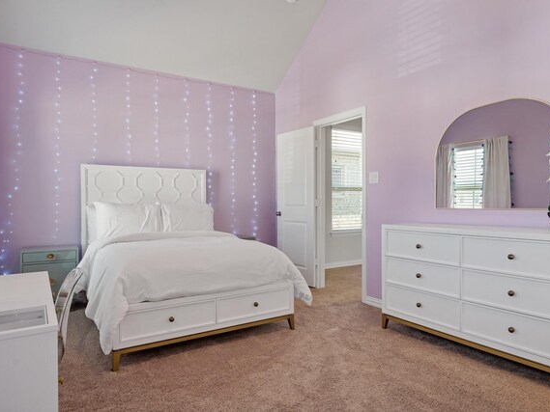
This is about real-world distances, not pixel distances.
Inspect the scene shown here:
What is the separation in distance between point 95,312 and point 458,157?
297 centimetres

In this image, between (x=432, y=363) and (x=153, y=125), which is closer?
(x=432, y=363)

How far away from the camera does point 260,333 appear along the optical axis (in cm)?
304

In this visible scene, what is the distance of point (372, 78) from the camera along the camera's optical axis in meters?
3.79

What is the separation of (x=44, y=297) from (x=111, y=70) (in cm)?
357

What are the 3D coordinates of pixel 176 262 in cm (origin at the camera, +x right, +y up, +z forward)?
(-68, -40, 264)

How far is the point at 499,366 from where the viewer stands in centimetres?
238

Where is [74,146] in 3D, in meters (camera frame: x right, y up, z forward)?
(-2.16, 0.65, 4.12)

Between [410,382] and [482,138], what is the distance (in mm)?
1866

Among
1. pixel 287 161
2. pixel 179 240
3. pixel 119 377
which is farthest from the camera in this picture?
pixel 287 161

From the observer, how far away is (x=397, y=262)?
301 cm

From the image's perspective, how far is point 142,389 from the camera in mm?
2146

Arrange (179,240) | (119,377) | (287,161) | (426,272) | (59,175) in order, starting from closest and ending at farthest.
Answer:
(119,377) < (426,272) < (179,240) < (59,175) < (287,161)

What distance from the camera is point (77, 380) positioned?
226 cm

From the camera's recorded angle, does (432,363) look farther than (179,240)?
No

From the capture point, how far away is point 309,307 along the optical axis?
3742 mm

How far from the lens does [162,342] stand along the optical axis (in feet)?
8.47

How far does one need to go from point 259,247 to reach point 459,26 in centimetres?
241

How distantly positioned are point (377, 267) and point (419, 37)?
2.18m

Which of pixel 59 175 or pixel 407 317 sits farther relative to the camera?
pixel 59 175

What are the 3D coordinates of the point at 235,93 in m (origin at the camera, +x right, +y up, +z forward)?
(-0.54, 1.54, 5.14)

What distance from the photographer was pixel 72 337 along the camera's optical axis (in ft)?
9.81

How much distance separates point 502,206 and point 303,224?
2363 mm
